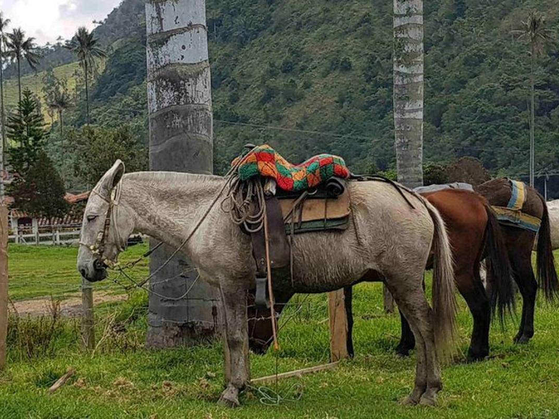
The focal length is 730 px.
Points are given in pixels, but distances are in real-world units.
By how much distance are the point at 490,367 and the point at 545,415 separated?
1.95 metres

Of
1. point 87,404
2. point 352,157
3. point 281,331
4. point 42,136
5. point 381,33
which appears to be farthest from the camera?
point 381,33

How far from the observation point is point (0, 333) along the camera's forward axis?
6.44m

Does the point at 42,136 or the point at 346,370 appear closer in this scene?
the point at 346,370

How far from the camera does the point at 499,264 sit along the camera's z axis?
7.45 meters

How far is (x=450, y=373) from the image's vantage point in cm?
678

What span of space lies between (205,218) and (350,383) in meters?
2.04

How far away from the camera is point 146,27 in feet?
25.9

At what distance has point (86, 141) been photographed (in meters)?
38.9

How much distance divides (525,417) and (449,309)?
3.27 ft

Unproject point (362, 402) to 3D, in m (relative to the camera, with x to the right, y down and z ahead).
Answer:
(0.64, 1.49, 5.65)

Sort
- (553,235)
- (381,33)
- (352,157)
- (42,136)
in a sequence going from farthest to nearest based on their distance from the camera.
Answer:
1. (381,33)
2. (352,157)
3. (42,136)
4. (553,235)

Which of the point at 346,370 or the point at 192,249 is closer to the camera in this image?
the point at 192,249

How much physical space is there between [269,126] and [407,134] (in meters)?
59.5

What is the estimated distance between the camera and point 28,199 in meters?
37.7

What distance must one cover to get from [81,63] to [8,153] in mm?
33073

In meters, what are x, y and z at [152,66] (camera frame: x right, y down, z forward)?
(-1.34, -1.51, 7.72)

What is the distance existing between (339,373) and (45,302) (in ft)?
25.3

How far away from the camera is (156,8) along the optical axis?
24.9 ft

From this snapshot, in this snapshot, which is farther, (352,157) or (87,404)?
(352,157)

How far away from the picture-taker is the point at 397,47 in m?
9.55

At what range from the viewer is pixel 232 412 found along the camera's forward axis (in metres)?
5.22

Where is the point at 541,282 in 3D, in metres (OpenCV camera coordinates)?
(3.12, 0.86, 8.73)
